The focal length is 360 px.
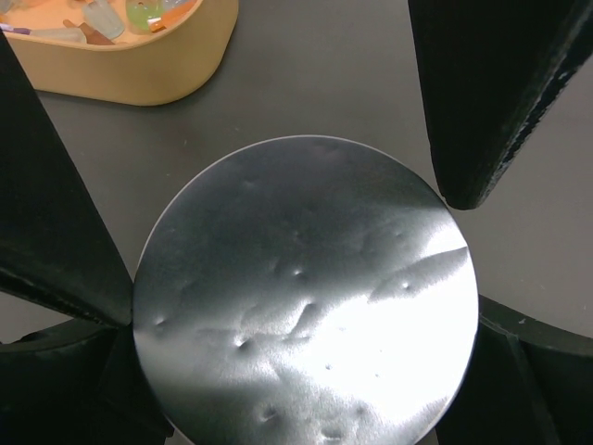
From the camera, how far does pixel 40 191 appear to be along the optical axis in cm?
6.3

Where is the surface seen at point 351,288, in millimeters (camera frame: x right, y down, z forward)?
(11, 15, 82)

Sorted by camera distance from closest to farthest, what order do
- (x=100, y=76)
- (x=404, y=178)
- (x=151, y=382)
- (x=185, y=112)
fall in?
(x=151, y=382), (x=404, y=178), (x=100, y=76), (x=185, y=112)

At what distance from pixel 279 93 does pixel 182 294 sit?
0.434 feet

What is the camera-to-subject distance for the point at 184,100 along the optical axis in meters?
0.185

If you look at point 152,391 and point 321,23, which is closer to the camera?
point 152,391

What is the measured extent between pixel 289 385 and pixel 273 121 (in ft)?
0.439

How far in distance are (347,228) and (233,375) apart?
41mm

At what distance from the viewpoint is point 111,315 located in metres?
0.076

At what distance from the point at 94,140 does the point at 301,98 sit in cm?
10.5

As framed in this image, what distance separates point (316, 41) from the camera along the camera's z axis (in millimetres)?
197

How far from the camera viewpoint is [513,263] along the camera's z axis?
15.0cm

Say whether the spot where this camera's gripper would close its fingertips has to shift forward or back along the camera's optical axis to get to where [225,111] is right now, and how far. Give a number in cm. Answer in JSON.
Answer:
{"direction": "forward", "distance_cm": 3.3}

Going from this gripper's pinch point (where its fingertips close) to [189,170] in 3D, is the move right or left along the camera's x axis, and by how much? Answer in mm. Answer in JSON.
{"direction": "left", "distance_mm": 54}

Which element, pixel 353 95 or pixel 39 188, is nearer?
pixel 39 188

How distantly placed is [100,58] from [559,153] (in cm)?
20.7

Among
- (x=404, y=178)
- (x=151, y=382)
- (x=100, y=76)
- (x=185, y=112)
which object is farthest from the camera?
(x=185, y=112)

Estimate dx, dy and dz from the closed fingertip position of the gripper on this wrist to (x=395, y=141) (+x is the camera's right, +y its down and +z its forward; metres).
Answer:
(0.044, -0.058, 0.024)

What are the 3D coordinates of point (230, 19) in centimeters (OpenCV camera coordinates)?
(-3.6, -10.5, 18.4)

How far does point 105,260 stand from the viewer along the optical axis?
0.078m

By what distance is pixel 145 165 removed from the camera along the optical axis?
0.173m

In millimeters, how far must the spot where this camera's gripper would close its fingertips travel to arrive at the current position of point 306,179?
65

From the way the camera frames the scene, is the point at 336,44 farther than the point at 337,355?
Yes

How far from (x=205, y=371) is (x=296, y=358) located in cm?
1.9

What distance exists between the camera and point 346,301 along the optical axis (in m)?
0.081

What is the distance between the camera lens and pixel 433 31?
0.255ft

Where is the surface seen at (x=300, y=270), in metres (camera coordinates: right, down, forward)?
(0.000, 0.011, 0.084)
